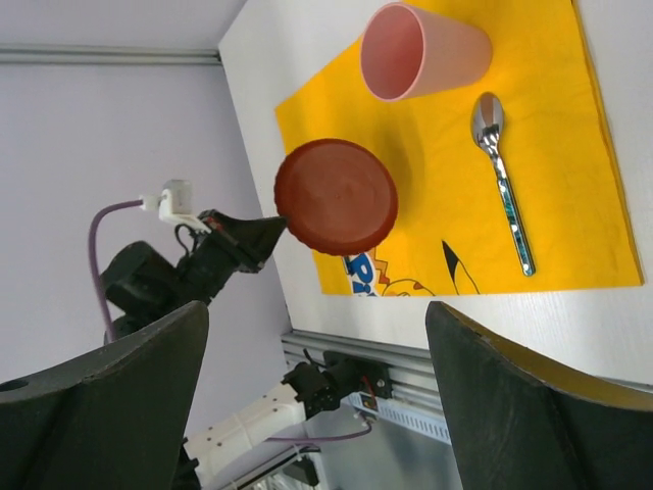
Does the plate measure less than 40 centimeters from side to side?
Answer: Yep.
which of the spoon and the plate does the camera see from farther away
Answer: The plate.
